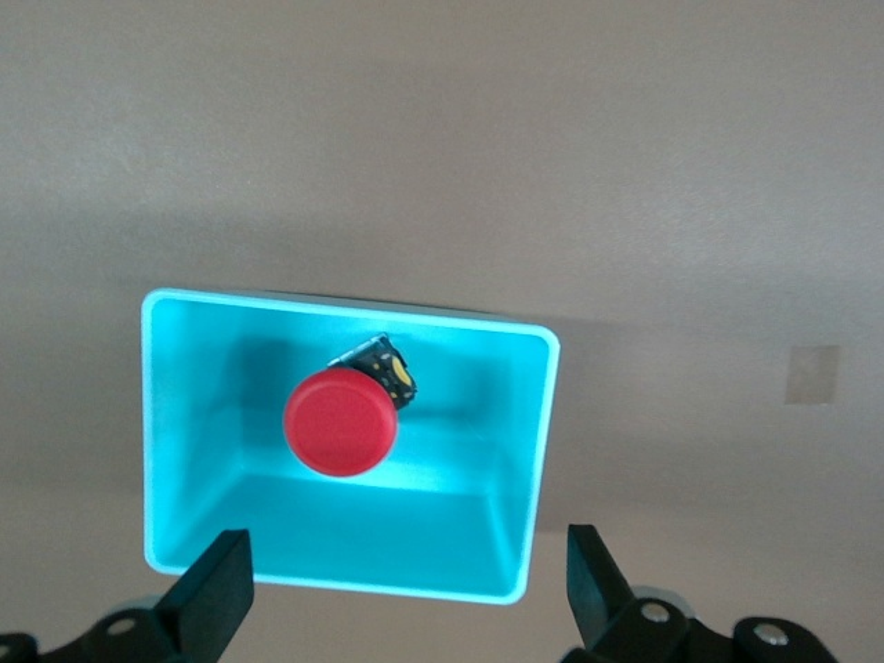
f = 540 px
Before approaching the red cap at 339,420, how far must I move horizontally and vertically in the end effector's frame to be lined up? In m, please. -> 0.028 metres to the left / 0.030 metres up
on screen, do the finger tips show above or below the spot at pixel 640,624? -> above
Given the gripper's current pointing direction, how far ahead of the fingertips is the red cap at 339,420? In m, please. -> 0.030 metres
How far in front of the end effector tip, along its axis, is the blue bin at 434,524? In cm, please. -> 9.1 centimetres
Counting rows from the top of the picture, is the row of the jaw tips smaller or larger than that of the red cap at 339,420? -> larger
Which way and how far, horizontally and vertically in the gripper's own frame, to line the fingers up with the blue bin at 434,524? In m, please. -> 0.004 metres to the right / 0.036 metres down
